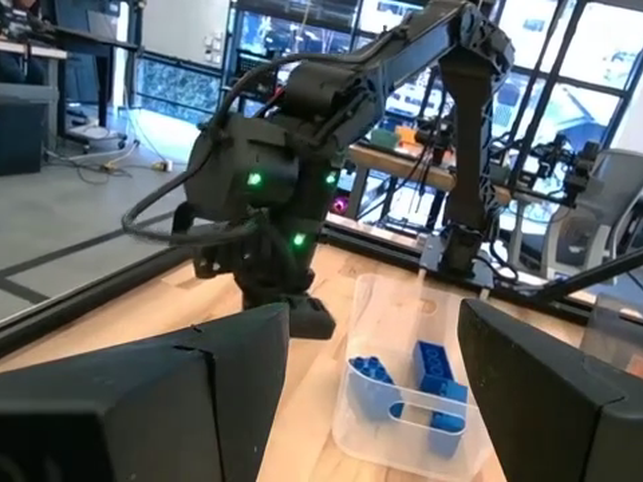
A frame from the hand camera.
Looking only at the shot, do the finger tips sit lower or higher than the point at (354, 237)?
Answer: lower
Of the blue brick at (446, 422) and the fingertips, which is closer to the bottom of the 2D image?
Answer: the blue brick at (446, 422)
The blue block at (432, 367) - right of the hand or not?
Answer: yes
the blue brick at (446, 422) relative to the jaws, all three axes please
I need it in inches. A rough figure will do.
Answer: right 3 in; down 7 in; forward 7 in
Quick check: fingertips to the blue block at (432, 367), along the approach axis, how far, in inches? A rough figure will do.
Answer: around 11 in
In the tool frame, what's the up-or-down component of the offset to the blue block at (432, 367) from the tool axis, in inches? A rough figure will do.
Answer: down 9 in
